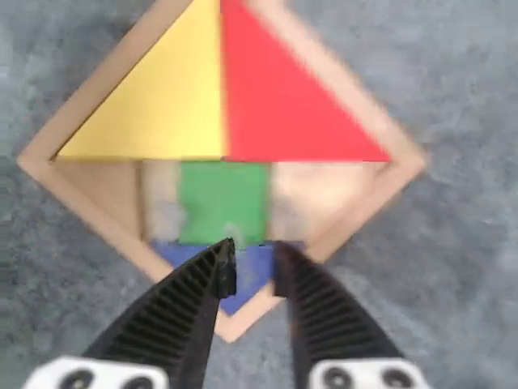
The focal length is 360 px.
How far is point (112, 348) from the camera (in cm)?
8.0
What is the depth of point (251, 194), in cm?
15.6
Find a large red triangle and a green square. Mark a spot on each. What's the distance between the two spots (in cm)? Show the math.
Large red triangle: pixel (283, 117), depth ≈ 15.1 cm
Green square: pixel (223, 194), depth ≈ 15.4 cm
Gap across the image ≈ 4.1 cm
Depth gap = 15.4 - 15.1 = 0.3 cm
Distance = √(gap across the image² + depth gap²) = √(4.1² + 0.3²) = 4.1 cm
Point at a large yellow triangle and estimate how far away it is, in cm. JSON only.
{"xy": [163, 113], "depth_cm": 14.7}
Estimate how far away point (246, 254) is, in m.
0.162
